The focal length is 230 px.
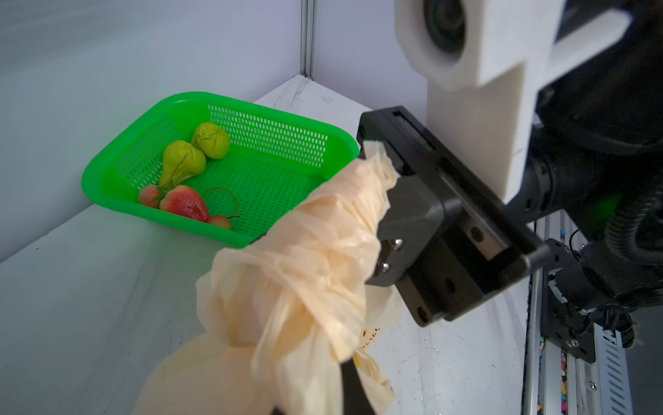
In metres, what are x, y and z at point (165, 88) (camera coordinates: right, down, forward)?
(-0.302, -0.205, 0.440)

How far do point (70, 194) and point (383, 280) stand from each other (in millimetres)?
528

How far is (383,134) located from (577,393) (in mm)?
480

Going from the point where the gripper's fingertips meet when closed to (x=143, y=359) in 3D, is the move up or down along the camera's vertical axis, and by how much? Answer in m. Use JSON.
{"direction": "down", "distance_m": 0.132}

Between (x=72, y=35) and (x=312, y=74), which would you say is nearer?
(x=72, y=35)

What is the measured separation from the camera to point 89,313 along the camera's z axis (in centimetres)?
31.6

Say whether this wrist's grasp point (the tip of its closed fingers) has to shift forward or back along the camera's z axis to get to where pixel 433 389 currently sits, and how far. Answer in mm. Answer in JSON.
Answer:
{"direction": "forward", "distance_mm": 217}

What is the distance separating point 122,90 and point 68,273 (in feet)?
0.908

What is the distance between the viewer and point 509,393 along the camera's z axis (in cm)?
31.8

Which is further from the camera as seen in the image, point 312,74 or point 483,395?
point 312,74

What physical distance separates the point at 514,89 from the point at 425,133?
0.185ft

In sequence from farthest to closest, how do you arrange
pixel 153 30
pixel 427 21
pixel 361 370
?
pixel 153 30
pixel 361 370
pixel 427 21

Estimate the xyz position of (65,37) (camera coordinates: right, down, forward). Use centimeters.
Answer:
(-34.4, -20.6, 30.6)

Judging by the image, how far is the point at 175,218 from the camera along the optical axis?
0.300 meters

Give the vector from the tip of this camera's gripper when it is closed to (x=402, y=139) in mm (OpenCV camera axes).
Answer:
(39, -81, 21)

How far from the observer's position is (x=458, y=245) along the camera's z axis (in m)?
0.104

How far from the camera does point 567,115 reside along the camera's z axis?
0.114m

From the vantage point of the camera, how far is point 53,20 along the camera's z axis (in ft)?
0.959

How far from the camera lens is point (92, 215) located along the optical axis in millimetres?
392

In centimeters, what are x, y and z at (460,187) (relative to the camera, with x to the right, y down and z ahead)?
(5.9, -0.7, 10.3)

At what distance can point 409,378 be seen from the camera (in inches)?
12.38

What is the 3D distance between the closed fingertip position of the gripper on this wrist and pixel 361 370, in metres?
0.020

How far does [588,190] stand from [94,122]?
58.9 centimetres

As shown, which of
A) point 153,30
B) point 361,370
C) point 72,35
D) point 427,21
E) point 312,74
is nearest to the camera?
point 427,21

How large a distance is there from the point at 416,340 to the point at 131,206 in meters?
0.430

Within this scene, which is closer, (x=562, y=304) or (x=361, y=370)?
(x=361, y=370)

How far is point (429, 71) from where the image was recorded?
0.068 meters
